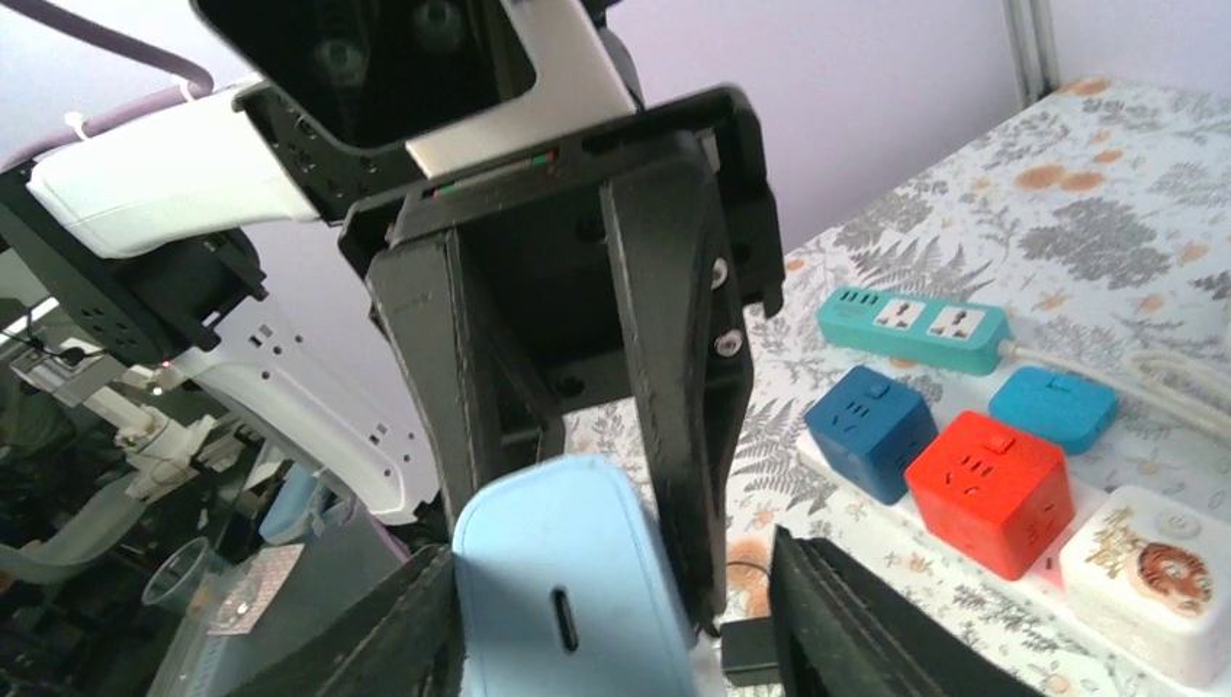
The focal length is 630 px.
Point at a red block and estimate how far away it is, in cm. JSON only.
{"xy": [989, 472], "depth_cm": 33.8}
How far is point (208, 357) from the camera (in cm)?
39.0
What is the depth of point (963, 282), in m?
0.569
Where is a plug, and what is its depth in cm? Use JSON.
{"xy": [870, 421], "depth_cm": 40.0}
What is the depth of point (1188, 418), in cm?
36.9
